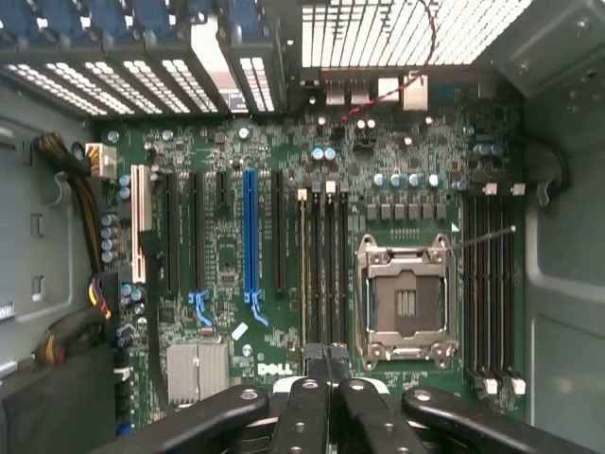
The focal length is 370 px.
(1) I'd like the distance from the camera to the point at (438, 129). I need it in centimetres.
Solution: The camera is 28.2 centimetres from the point at (438, 129).
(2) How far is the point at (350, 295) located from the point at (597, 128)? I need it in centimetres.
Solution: Approximately 18.7 centimetres.
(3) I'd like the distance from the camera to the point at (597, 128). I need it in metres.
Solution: Roughly 0.215 metres from the viewpoint.
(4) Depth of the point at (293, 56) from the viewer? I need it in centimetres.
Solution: Close to 22.9 centimetres.
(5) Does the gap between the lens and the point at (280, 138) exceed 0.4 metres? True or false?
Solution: false
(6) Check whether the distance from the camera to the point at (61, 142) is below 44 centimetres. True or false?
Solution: true
